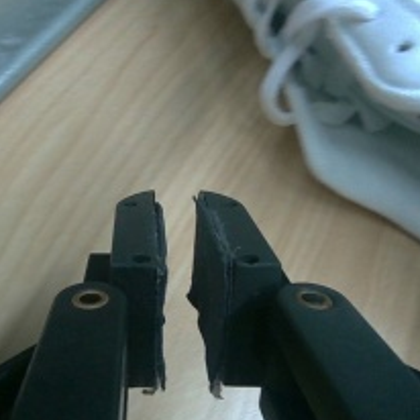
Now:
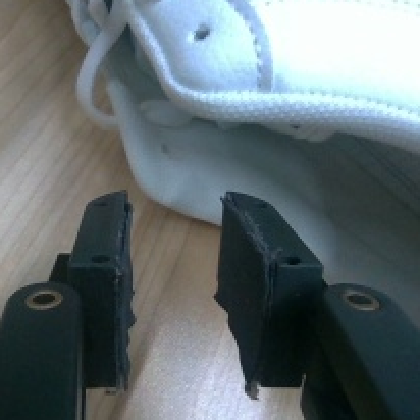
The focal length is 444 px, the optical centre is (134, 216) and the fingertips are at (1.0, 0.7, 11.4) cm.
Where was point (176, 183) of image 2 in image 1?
[340, 169]
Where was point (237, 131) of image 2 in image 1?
[382, 133]
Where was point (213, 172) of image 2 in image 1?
[365, 164]
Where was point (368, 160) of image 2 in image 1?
out of view
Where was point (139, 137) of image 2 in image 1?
[314, 130]
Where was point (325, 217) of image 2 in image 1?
out of view
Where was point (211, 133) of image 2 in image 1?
[359, 133]
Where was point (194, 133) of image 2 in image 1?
[348, 132]
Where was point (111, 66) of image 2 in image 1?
[292, 73]
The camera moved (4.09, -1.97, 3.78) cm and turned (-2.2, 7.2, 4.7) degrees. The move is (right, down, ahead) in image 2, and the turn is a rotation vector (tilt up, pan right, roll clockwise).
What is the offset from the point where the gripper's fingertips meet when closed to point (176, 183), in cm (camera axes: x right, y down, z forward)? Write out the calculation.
Match in image 1: (340, 169)
Lens distortion: small
Corrected for the turn = (340, 169) rotated by (2.2, -7.2, -4.7) degrees = (272, 141)
Parallax in x = 272 - 176 = 96 px
Pixels from centre = 272 - 134 = 138 px
Depth = (focal length * move right - pixels from centre * move ahead) / parallax = (444 * 4.09 - 138 * 3.78) / 96 = (1815.96 - 521.64) / 96 = 1294.32 / 96 = 13.5 cm
Right of the camera = (x - centre x) * depth / focal length = (176 - 134) * 13.5 / 444 = 1.3 cm
Down from the camera = (y - centre y) * depth / focal length = (183 - 216) * 13.5 / 444 = -1.0 cm
From the fingertips = (right, down, depth) - fingertips = (1.3, -1.0, 13.5) - (1.0, 0.7, 11.4) = (0.3, -1.7, 2.1) cm
Between the fingers? no
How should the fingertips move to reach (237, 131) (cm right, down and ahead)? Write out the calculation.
Match in image 1: (382, 133)
Lens distortion: small
Corrected for the turn = (382, 133) rotated by (2.2, -7.2, -4.7) degrees = (307, 104)
Parallax in x = 307 - 237 = 70 px
Pixels from centre = 307 - 134 = 173 px
Depth = (focal length * move right - pixels from centre * move ahead) / parallax = (444 * 4.09 - 173 * 3.78) / 70 = (1815.96 - 653.94) / 70 = 1162.02 / 70 = 16.6 cm
Right of the camera = (x - centre x) * depth / focal length = (237 - 134) * 16.6 / 444 = 3.9 cm
Down from the camera = (y - centre y) * depth / focal length = (131 - 216) * 16.6 / 444 = -3.2 cm
From the fingertips = (right, down, depth) - fingertips = (3.9, -3.2, 16.6) - (1.0, 0.7, 11.4) = (2.9, -3.9, 5.2) cm
Between the fingers? no
